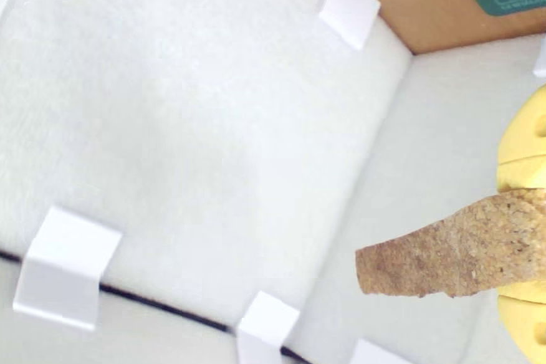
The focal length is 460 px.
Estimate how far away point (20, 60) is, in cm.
40.4
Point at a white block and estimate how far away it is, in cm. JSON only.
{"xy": [75, 244], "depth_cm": 47.0}
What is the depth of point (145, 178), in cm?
48.9
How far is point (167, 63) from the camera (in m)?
0.472
